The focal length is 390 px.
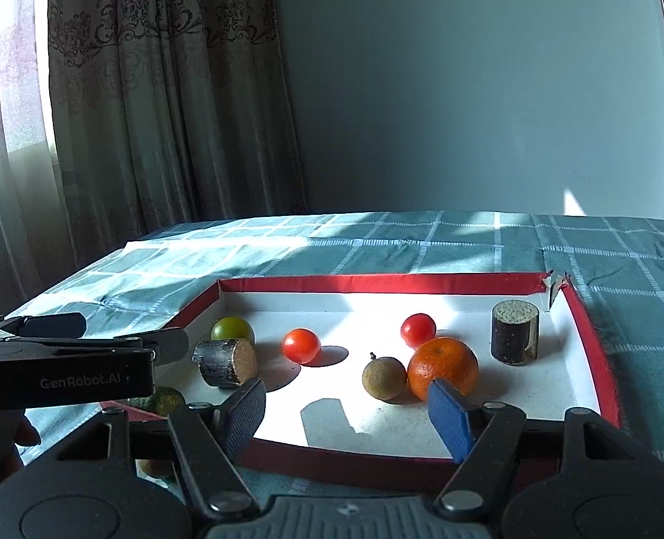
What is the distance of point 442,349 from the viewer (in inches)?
8.96

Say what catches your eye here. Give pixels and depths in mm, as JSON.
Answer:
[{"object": "brown longan", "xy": [384, 378], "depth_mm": 230}, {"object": "green tomato", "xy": [231, 330], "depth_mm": 293}]

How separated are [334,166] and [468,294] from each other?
1.091m

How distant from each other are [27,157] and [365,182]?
3.381 feet

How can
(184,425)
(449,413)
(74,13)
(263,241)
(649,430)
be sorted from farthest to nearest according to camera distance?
(74,13), (263,241), (649,430), (449,413), (184,425)

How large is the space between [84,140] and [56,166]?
131 mm

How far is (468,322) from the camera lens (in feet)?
0.997

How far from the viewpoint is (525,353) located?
0.240 meters

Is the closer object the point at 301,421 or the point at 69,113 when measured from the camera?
the point at 301,421

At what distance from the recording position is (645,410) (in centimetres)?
17.5

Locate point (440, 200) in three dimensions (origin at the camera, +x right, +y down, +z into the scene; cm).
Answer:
(32.5, -21.1, 114.7)

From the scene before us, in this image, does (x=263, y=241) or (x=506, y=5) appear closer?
(x=263, y=241)

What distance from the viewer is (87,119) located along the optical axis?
2.848ft

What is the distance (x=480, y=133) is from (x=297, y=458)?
1037mm

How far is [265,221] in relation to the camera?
0.711 meters

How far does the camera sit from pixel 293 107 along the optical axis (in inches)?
52.86

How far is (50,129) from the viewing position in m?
0.743

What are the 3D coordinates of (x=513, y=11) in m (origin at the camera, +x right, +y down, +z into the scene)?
(0.467, -0.692, 0.798)
